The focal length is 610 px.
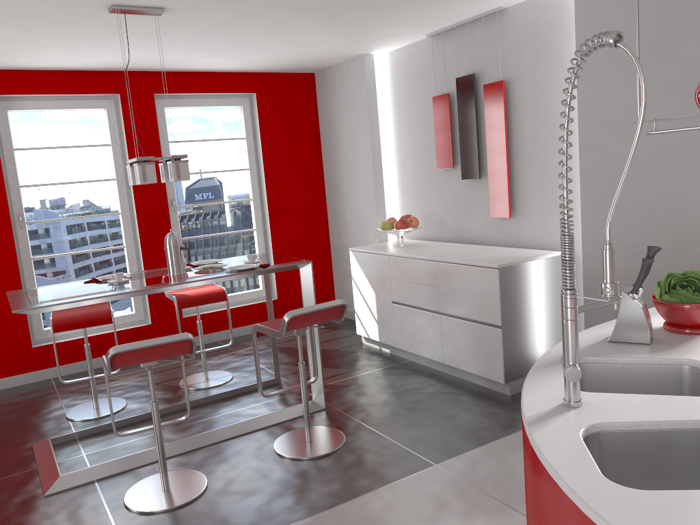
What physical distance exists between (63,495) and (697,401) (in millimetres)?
3007

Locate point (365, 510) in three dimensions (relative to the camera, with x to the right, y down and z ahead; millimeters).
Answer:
(71, 1139, 2787)

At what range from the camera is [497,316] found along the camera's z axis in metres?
3.90

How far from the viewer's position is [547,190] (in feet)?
14.0

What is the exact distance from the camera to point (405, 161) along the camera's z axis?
5.60 metres

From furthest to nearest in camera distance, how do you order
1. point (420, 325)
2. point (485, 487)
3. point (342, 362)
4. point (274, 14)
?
point (342, 362) > point (420, 325) > point (274, 14) > point (485, 487)

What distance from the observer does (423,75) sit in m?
5.21

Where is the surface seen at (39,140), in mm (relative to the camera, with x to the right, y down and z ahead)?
(-2654, -1045, 5190)

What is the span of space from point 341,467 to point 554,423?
76.0 inches

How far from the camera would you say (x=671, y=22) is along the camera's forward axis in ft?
10.3

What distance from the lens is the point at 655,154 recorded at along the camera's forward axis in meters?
3.33

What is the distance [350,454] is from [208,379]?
6.10 ft

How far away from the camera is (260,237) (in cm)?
630

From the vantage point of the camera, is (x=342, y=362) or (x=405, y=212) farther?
(x=405, y=212)

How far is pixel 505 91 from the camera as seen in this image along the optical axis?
14.6 ft

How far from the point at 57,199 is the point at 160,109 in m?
1.25

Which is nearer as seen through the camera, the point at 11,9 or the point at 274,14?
the point at 11,9

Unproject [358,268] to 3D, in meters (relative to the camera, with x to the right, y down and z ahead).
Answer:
(0.07, 0.06, 5.28)

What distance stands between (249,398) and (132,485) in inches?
49.6

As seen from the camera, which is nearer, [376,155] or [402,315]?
[402,315]

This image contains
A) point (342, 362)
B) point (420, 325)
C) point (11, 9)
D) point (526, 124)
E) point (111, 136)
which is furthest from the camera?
point (111, 136)

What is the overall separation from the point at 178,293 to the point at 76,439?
1.24 meters

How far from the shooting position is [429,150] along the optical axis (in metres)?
5.28
